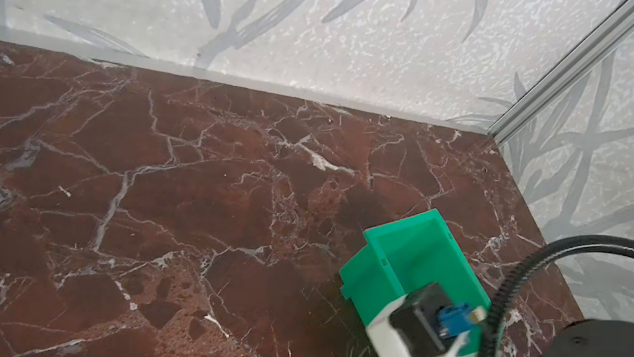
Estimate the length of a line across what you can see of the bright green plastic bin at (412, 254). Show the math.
Real span ≈ 13.9 cm
Edges: (344, 295), (465, 257)
Span in the image = √((465 − 344)² + (295 − 257)²) = 127 px
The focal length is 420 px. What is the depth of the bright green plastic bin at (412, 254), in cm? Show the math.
Distance = focal length × real span / span in the image = 420 × 13.9 / 127 = 46.0 cm
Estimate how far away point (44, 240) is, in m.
0.333
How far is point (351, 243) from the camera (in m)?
0.500
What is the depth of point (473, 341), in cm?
24.2
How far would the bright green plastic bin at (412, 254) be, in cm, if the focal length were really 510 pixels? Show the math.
Distance = focal length × real span / span in the image = 510 × 13.9 / 127 = 55.8 cm
